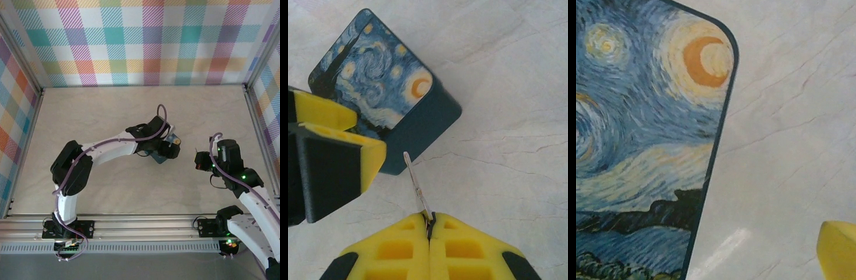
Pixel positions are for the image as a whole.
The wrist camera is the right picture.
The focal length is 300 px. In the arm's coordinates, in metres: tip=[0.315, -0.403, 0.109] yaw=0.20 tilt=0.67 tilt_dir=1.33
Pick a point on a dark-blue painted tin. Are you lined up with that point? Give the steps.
Dark-blue painted tin: at (583, 107)
Going straight down, the gripper lands at: (675, 230)
Offset right in the image ~ -0.032 m
Offset up in the image ~ 0.041 m
Image right, in the arm's axes = (cos(yaw), sin(yaw)) = (cos(0.20), sin(0.20)) = (0.980, 0.199)
Image up, in the arm's axes = (-sin(yaw), cos(yaw)) = (-0.199, 0.980)
Move = offset right * image right + offset up * image up = -0.032 * (0.980, 0.199) + 0.041 * (-0.199, 0.980) = (-0.040, 0.034) m
Target = tip + move = (0.315, -0.403) + (-0.040, 0.034) = (0.275, -0.369) m
Distance to move = sqrt((-0.040)**2 + 0.034**2) = 0.052 m
Lined up (within 0.02 m)? 0.052 >= 0.02, so no
